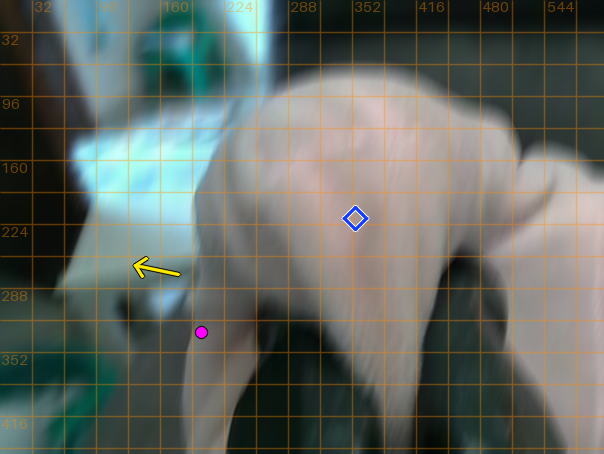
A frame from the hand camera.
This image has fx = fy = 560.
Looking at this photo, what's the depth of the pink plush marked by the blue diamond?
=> ~64 millimeters.
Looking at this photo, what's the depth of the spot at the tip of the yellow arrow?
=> ~982 millimeters.
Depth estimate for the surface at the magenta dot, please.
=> ~119 millimeters.
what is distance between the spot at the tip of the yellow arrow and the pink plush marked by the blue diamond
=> ~967 millimeters.
